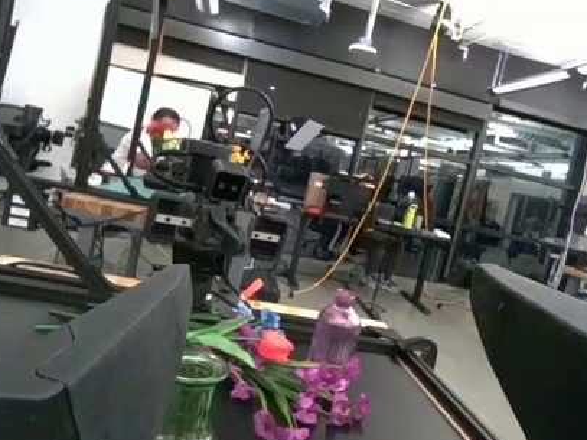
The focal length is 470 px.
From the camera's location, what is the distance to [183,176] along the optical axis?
2.130 feet

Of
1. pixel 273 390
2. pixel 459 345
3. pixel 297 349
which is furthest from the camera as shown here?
pixel 459 345

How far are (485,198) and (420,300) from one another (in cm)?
136.9

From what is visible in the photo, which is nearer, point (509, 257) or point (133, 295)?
point (133, 295)

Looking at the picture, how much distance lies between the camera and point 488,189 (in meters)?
5.13

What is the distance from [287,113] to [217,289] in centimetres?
436.9

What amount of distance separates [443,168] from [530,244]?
1.29 metres

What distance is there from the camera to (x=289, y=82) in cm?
493.6

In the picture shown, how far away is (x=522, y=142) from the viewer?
16.687 ft

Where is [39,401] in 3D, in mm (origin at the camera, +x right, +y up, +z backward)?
(-29, -21, -54)

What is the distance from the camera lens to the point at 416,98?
4.95m

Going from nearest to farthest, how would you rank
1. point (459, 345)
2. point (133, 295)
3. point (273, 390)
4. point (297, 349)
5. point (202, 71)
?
point (133, 295) → point (273, 390) → point (297, 349) → point (459, 345) → point (202, 71)

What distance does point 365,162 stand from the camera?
5037mm

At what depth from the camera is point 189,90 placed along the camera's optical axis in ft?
15.40

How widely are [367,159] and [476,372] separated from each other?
250.7 centimetres

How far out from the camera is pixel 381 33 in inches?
194.32

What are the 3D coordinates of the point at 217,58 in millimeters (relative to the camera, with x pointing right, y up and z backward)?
(-799, 1694, -4897)

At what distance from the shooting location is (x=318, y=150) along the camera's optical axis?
4875mm

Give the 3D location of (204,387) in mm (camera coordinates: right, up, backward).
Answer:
(-57, -107, -304)

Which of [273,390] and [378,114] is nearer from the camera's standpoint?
[273,390]

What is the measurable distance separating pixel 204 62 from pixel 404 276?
3.14m

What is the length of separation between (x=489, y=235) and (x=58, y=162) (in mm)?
4477

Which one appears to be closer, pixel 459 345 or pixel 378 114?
pixel 459 345
